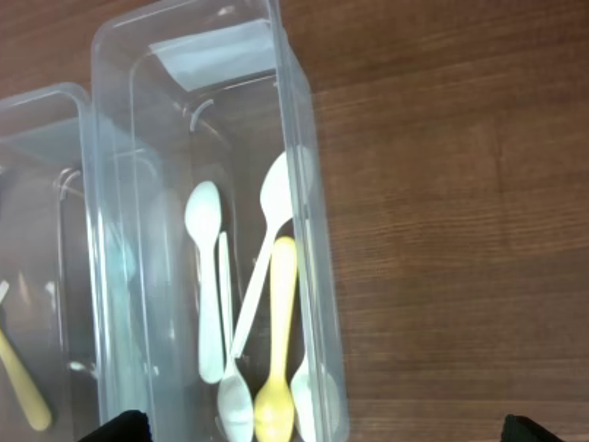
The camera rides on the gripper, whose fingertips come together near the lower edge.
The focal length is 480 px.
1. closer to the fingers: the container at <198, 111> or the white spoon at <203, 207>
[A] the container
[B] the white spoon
B
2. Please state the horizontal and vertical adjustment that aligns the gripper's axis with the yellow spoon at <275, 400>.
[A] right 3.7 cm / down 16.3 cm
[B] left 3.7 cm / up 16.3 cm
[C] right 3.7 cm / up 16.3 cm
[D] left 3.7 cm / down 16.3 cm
D
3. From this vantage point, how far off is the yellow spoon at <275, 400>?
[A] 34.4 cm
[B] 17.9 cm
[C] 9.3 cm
A
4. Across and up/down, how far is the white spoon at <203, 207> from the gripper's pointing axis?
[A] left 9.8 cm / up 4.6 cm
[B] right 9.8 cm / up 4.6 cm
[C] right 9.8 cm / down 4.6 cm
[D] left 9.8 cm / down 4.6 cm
D
